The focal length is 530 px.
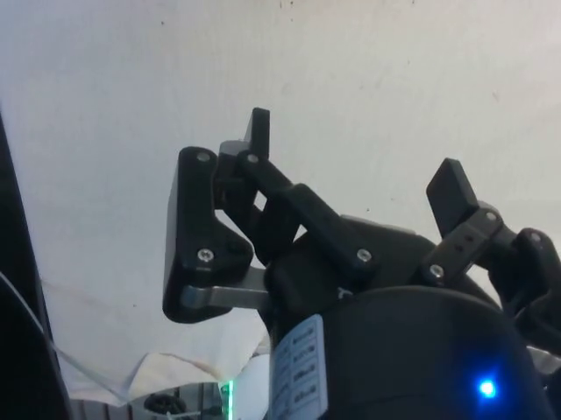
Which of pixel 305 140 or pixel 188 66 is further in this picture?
pixel 305 140

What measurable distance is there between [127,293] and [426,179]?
43.4 centimetres

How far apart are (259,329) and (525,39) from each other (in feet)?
1.695

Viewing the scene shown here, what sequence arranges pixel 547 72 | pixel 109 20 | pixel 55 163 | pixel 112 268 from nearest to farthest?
pixel 109 20 < pixel 547 72 < pixel 55 163 < pixel 112 268

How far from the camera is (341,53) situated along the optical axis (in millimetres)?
550

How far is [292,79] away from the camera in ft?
1.855

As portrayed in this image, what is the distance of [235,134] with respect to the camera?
23.70 inches

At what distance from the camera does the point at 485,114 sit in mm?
598

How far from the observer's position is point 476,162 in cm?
63.6

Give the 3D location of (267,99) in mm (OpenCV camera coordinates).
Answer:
(-16, -130, 578)

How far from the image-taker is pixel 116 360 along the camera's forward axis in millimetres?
842

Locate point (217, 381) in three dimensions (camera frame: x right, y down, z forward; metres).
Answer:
(-0.105, 0.263, 0.869)

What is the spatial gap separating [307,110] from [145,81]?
17.5 centimetres

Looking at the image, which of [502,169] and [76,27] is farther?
[502,169]

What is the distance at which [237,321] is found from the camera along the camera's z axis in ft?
2.602

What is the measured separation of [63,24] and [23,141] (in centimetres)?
14.9

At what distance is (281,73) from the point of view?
56.1cm

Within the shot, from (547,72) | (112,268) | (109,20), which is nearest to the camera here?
(109,20)

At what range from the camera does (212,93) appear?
0.572 m

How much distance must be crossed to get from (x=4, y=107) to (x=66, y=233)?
0.176 meters

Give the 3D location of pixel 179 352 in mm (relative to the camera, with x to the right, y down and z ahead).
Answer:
(-160, 207, 833)

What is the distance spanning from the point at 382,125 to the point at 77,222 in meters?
0.393

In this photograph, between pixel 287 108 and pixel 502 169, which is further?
pixel 502 169
